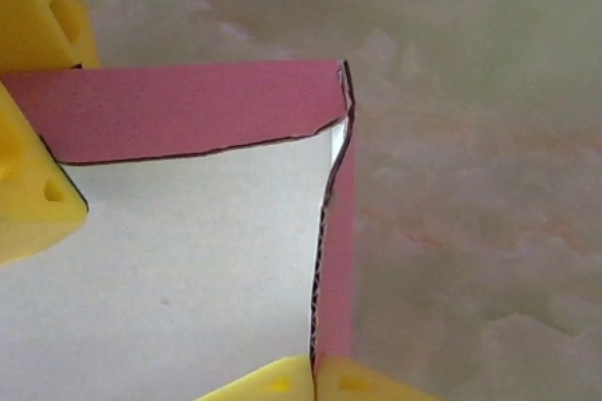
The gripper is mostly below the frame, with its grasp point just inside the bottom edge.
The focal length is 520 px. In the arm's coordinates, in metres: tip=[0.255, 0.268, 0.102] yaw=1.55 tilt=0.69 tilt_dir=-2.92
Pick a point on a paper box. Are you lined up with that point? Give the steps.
Paper box: at (243, 188)
Where the gripper would land if it went straight down: (365, 345)
Error right in the image ≈ -0.015 m
Error up in the image ≈ 0.037 m
Image right, in the arm's axes = (cos(yaw), sin(yaw)) = (cos(1.55), sin(1.55)) = (0.021, 1.000)
Image up, in the arm's axes = (-sin(yaw), cos(yaw)) = (-1.000, 0.021)
Move = error right · image right + error up · image up = -0.015 · (0.021, 1.000) + 0.037 · (-1.000, 0.021) = (-0.037, -0.014) m
New position = tip + move = (0.255, 0.268) + (-0.037, -0.014) = (0.218, 0.254) m
Distance to move = √((-0.037)² + (-0.014)²) = 0.040 m
Lined up (within 0.02 m)? 0.040 ≥ 0.02, so no
